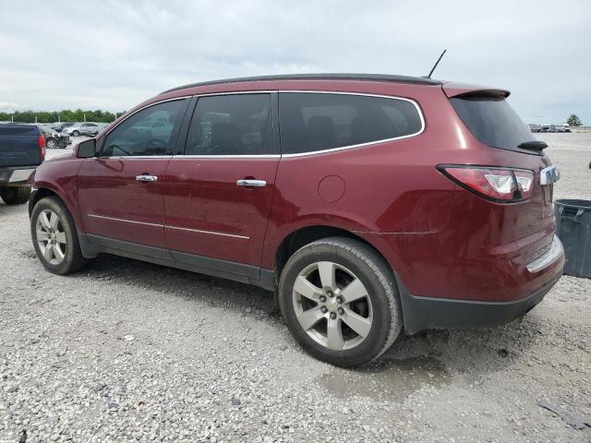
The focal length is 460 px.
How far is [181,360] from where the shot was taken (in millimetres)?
2947

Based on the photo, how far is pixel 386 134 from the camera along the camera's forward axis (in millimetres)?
2691

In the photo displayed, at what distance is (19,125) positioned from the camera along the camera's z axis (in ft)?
25.2

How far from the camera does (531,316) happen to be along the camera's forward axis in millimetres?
3711

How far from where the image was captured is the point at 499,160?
2.42m

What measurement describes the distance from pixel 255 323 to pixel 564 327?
7.68ft

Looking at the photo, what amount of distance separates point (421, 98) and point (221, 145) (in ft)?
4.80

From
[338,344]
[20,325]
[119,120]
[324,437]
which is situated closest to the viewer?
[324,437]

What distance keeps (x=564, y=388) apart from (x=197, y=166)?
2.77m

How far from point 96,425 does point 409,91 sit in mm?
2466

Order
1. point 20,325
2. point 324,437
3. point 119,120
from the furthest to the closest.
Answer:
point 119,120, point 20,325, point 324,437

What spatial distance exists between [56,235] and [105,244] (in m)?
0.71

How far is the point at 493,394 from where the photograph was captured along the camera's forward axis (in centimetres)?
264

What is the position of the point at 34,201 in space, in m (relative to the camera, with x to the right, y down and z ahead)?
(-2.67, -0.20, 4.73)

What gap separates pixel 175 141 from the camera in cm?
363

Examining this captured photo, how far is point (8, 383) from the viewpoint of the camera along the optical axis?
2.64 meters

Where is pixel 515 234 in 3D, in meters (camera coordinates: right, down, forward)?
(1.17, 0.07, 2.47)

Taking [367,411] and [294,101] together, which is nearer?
[367,411]

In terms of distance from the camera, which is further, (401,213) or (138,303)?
(138,303)

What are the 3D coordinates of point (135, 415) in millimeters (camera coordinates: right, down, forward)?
(-830, 1007, 2398)

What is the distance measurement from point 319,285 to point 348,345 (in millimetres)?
404

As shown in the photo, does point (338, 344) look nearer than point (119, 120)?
Yes

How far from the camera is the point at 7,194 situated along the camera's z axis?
8562mm
